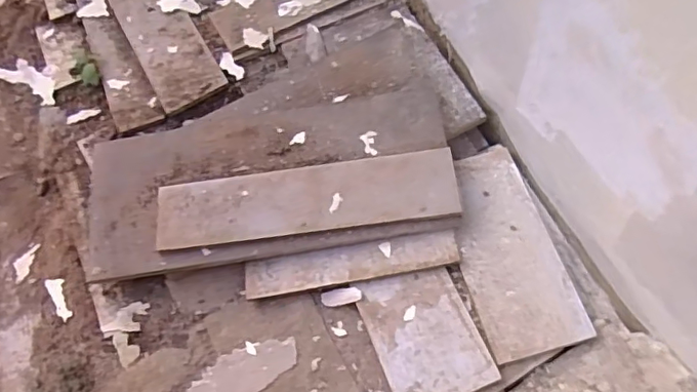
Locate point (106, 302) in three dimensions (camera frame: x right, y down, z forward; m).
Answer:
(-0.233, 0.102, 0.568)

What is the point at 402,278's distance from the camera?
1.744 feet

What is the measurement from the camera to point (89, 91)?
69.2 cm

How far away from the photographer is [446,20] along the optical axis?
617 mm

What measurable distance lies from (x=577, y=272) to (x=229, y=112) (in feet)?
1.251

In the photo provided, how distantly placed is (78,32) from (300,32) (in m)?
0.290

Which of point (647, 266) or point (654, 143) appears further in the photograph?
point (647, 266)

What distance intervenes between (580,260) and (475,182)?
0.119 metres

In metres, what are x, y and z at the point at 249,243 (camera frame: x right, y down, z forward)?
(-0.091, 0.044, 0.543)

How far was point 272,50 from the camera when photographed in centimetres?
66.9

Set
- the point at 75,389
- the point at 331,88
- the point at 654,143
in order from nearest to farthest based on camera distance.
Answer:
the point at 654,143
the point at 75,389
the point at 331,88

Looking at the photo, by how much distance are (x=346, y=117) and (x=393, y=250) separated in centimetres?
14.5

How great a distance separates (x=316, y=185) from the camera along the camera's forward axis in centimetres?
55.3

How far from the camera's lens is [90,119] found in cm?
67.2

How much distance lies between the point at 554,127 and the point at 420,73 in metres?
0.163

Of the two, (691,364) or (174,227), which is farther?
(174,227)

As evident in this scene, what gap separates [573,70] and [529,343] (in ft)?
0.729

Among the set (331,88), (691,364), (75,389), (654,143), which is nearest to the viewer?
(654,143)

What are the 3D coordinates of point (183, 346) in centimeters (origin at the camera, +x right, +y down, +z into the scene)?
(-15.2, 13.9, 54.7)

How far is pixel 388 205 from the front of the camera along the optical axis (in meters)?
0.534

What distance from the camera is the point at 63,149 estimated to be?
0.653 m

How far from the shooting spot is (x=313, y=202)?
546 millimetres

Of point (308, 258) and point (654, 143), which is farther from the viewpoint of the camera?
point (308, 258)
